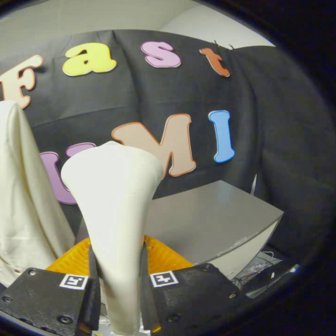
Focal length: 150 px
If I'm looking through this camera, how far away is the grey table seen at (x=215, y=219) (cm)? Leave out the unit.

37.5

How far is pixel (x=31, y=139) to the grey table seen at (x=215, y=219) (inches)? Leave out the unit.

18.8

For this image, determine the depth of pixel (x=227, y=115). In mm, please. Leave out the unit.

762

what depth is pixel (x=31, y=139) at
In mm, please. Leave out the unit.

183

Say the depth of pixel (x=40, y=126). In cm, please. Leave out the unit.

41.4

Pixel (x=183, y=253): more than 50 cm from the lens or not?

no

